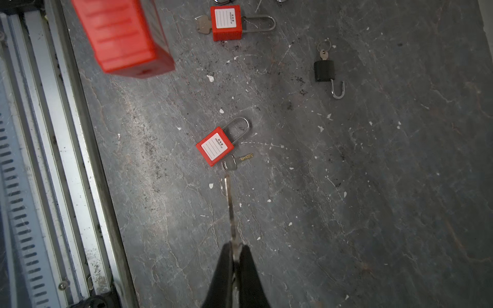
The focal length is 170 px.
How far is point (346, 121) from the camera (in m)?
0.29
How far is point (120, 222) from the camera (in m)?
0.27
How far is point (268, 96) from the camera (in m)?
0.28
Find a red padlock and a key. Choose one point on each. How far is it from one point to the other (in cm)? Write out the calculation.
Red padlock: pixel (214, 145), depth ≈ 25.7 cm
Key: pixel (230, 163), depth ≈ 27.7 cm
Difference in the image plane ≈ 3.3 cm
Depth difference = 27.7 - 25.7 = 2.0 cm
Distance = √(difference in the image plane² + depth difference²) = √(3.3² + 2.0²) = 3.9 cm
